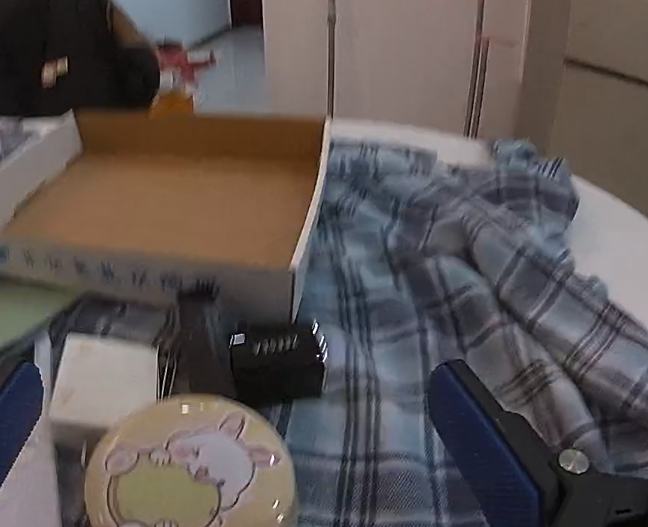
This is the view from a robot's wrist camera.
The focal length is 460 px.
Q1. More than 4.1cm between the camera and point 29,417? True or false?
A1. True.

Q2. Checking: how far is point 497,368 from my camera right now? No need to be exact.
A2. 22cm from the camera.

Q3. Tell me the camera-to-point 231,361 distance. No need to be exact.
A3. It's 19cm away.

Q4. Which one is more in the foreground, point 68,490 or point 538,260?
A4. That's point 68,490.

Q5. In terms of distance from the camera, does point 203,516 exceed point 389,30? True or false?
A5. False.

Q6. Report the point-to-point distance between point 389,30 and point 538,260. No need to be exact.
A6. roughly 141cm

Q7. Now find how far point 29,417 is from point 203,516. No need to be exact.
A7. Straight line: 6cm.

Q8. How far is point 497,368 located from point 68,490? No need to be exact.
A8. They're about 21cm apart.

